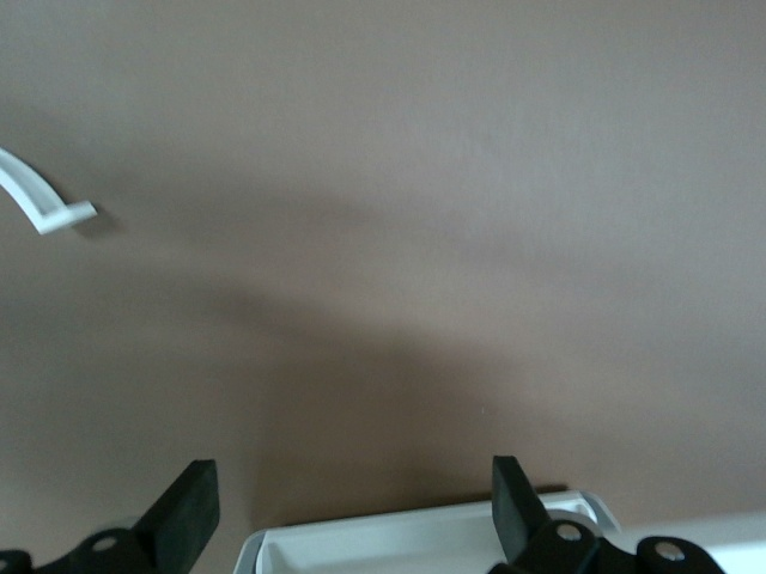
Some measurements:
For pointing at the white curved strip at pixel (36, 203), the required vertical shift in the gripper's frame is up.
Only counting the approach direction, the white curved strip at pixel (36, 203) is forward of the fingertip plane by 12.5 centimeters.
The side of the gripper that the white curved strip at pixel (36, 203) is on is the left.
